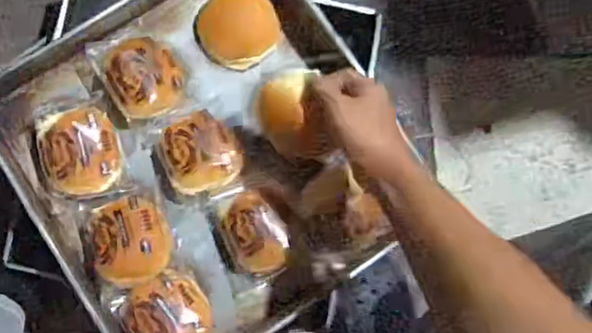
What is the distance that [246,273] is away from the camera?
0.750 metres

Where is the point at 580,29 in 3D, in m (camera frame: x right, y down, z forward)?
(0.408, -0.202, 0.984)

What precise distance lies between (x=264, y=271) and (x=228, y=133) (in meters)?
0.169

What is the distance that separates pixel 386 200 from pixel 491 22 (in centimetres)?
51.0

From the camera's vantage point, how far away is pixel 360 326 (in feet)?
2.871

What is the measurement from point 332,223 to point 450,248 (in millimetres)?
243

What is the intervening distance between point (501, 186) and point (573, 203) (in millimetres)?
102

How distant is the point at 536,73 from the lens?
3.235ft

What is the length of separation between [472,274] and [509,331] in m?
0.053

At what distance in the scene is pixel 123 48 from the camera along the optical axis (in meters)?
0.723

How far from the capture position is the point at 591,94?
3.261 feet

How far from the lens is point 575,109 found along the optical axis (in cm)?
99.4

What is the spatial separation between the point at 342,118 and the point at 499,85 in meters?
0.459

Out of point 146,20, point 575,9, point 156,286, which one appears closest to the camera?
point 156,286

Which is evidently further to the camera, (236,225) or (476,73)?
(476,73)

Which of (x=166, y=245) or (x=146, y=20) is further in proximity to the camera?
(x=146, y=20)

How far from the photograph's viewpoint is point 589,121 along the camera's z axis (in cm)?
100.2

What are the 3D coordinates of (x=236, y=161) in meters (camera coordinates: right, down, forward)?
(-0.073, -0.006, 0.747)

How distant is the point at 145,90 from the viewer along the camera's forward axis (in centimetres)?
70.1

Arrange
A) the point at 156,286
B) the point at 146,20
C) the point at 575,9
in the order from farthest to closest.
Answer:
the point at 575,9 > the point at 146,20 > the point at 156,286

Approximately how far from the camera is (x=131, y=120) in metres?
0.716

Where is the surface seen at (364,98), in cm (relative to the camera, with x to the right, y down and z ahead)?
(6.4, -6.7, 62.6)

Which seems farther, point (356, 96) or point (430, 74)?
point (430, 74)
